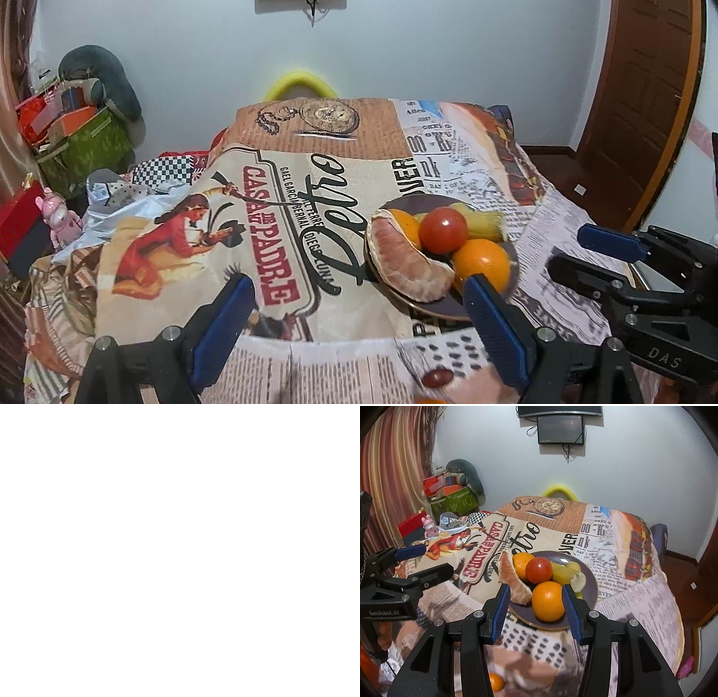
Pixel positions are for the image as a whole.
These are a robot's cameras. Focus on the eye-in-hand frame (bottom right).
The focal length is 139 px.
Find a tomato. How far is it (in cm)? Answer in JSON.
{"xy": [539, 569], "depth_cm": 22.7}
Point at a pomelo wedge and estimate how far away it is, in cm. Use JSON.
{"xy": [514, 578], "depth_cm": 24.1}
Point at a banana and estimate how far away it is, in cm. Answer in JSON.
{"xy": [566, 574], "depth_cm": 22.4}
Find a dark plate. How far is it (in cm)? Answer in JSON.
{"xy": [591, 582], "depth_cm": 27.4}
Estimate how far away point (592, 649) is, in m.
0.05
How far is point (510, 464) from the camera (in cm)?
117.3
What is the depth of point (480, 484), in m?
1.34
